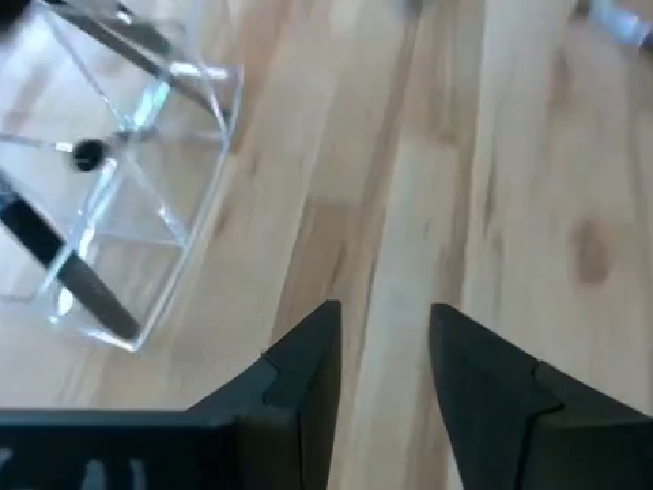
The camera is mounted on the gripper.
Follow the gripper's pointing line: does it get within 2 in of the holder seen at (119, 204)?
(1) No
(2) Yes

1

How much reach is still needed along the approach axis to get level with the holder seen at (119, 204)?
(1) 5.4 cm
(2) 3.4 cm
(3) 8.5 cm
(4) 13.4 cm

4

